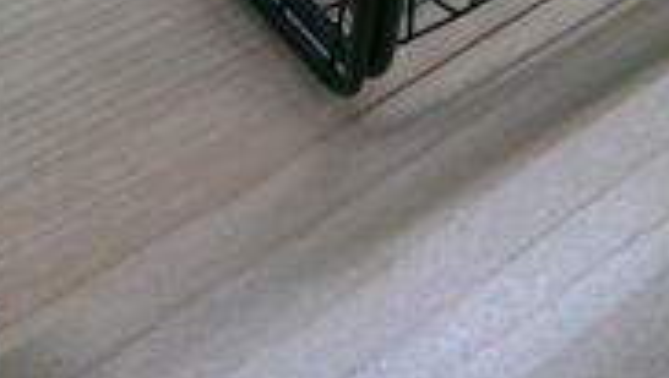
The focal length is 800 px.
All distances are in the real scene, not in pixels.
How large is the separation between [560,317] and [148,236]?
0.056 metres

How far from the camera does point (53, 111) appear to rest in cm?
11.9

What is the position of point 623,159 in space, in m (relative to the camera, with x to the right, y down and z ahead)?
(0.042, -0.004, 0.119)

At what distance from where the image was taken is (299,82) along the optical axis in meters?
0.124

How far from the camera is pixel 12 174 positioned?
11.3 cm

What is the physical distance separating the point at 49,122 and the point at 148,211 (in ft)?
0.073

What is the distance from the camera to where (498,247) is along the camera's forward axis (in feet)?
0.363

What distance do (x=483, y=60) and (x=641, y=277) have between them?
41 mm

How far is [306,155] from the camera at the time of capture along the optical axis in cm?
11.7

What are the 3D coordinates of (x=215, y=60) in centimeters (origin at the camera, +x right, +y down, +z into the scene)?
(-1.9, -2.0, 12.6)

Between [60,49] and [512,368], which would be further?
[60,49]

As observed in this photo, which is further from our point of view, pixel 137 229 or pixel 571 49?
pixel 571 49

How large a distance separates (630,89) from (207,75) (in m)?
0.065

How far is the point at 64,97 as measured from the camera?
12.1 centimetres

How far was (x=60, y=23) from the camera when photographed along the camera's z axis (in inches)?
5.05

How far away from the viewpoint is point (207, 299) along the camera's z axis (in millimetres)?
104

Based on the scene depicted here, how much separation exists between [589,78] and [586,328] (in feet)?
0.137

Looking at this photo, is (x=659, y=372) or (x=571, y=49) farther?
(x=571, y=49)

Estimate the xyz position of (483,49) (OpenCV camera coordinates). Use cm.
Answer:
(2.3, -2.2, 12.9)

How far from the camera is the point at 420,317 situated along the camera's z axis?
0.105 metres
